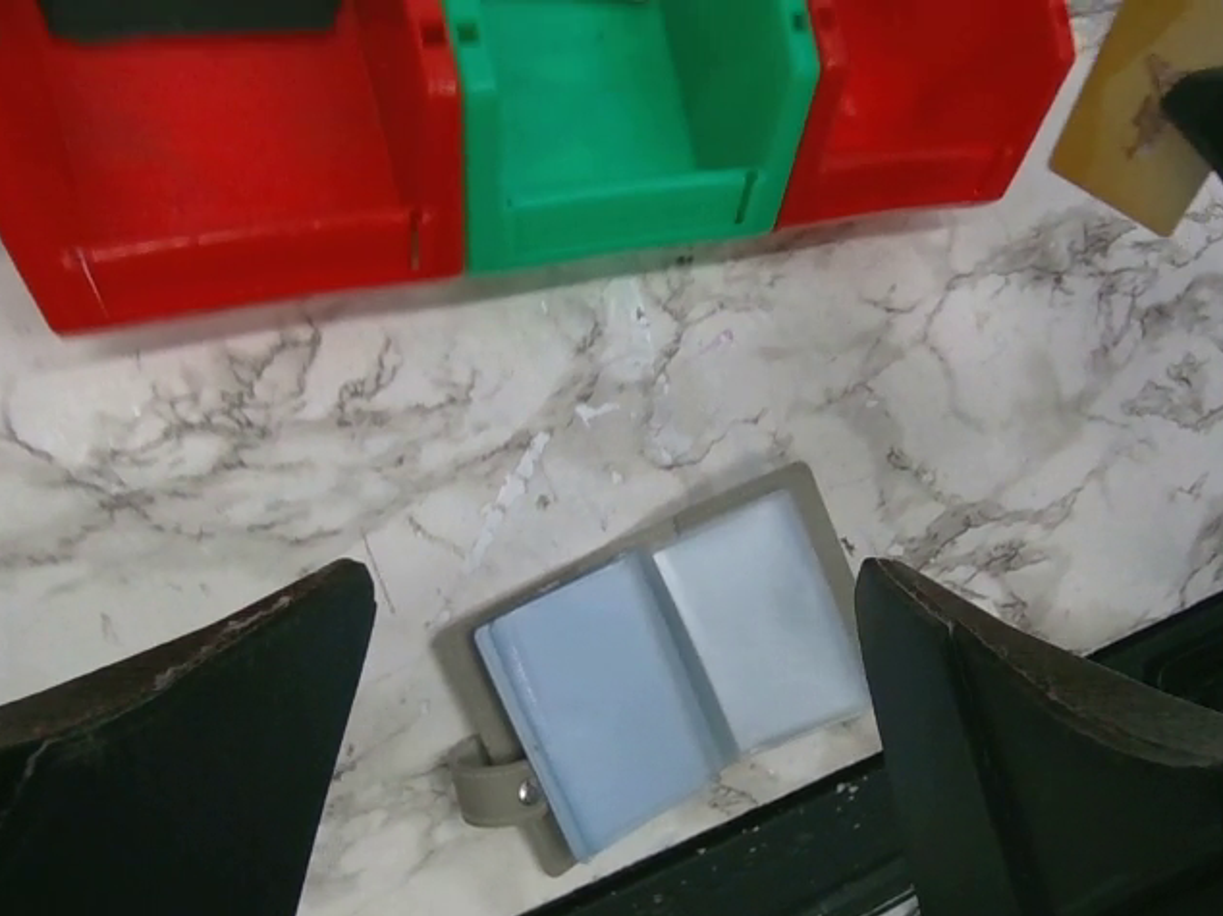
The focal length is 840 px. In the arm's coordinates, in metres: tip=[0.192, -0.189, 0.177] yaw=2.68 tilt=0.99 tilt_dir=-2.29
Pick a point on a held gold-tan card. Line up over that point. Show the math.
Held gold-tan card: at (1166, 72)
Spot straight below the gripper: (468, 554)
Gap right in the picture ~ 0.199 m
Gap up in the picture ~ 0.156 m
Picture right, in the arm's axes = (cos(yaw), sin(yaw)) = (cos(2.68), sin(2.68)) = (-0.895, 0.445)
Picture up, in the arm's axes = (-sin(yaw), cos(yaw)) = (-0.445, -0.895)
Move = gap right * picture right + gap up * picture up = 0.199 * (-0.895, 0.445) + 0.156 * (-0.445, -0.895) = (-0.248, -0.051) m
Target = tip + move = (0.192, -0.189) + (-0.248, -0.051) = (-0.056, -0.240) m
Length of the move = sqrt((-0.248)**2 + (-0.051)**2) = 0.253 m
Lined up to begin with (within 0.02 m)? 0.253 >= 0.02, so no
